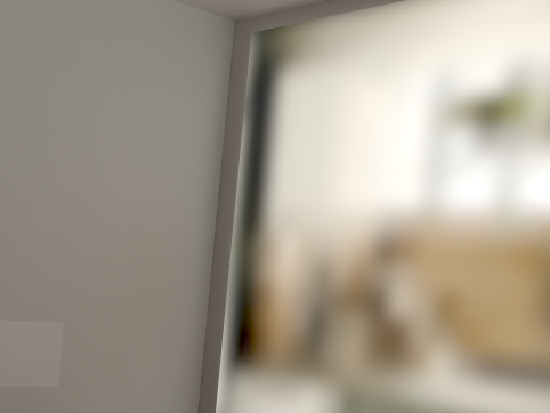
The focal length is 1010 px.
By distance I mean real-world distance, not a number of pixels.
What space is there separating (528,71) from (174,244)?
1891 millimetres

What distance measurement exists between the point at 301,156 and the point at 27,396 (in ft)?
5.56

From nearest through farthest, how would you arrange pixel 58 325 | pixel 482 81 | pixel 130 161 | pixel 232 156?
pixel 482 81, pixel 58 325, pixel 130 161, pixel 232 156

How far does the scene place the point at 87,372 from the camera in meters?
4.66

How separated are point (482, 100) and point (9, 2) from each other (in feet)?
6.68

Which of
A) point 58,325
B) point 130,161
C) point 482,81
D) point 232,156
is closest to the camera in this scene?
point 482,81

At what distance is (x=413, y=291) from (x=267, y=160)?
43.6 inches

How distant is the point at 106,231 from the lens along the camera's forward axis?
4752 mm

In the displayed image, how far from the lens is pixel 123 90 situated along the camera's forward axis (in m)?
4.84

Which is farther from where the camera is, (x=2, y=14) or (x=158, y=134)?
(x=158, y=134)

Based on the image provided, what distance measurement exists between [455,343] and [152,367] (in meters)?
1.57

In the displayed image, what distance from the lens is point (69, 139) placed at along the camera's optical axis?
4.61 meters

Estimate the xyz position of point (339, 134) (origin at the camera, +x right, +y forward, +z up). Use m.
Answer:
(0.29, 4.71, 0.33)

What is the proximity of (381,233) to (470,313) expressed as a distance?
22.4 inches

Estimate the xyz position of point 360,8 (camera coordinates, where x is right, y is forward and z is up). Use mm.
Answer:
(377, 4762, 892)

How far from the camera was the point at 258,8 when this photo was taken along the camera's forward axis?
5115mm

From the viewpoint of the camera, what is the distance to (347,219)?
4605mm

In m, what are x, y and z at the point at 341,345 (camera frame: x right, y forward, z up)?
(0.30, 4.52, -0.62)

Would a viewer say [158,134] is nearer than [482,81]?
No

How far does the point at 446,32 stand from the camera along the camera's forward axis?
4375 millimetres

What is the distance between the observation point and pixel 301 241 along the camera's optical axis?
15.7ft

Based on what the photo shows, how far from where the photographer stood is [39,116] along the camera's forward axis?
450 cm
